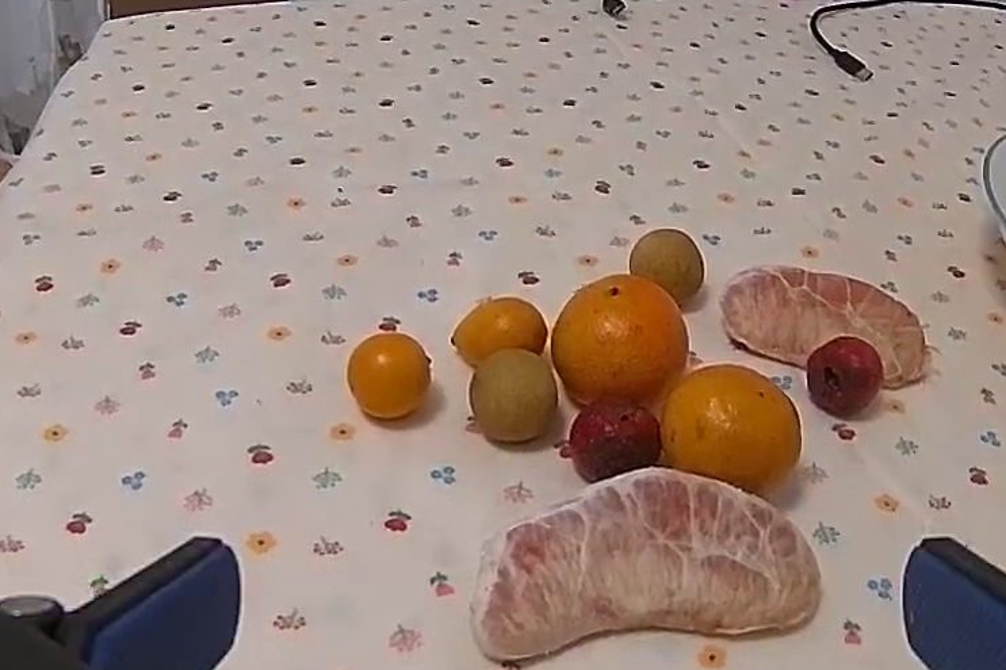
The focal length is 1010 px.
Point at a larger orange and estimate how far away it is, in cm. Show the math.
Location: (620, 341)
Edge pixels: (550, 339), (687, 339)
Apparent span = 687 - 550 = 137 px
True span ~ 4.0 cm
Depth = focal length * true span / apparent span = 1010 * 4.0 / 137 = 29.5 cm
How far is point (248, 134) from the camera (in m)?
0.431
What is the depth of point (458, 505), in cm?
27.1
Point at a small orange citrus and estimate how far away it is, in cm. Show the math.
Location: (386, 372)
Edge pixels: (388, 333), (388, 418)
Apparent span = 418 - 333 = 85 px
True span ~ 2.5 cm
Depth = focal length * true span / apparent span = 1010 * 2.5 / 85 = 29.7 cm
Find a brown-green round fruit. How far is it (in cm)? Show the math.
Location: (515, 385)
Edge pixels: (513, 349), (513, 443)
Apparent span = 443 - 349 = 94 px
True span ~ 2.7 cm
Depth = focal length * true span / apparent span = 1010 * 2.7 / 94 = 29.0 cm
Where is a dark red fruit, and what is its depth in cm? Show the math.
Location: (612, 440)
Edge pixels: (566, 442), (660, 442)
Apparent span = 660 - 566 = 94 px
True span ~ 2.6 cm
Depth = focal length * true span / apparent span = 1010 * 2.6 / 94 = 27.9 cm
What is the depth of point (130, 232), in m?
0.353
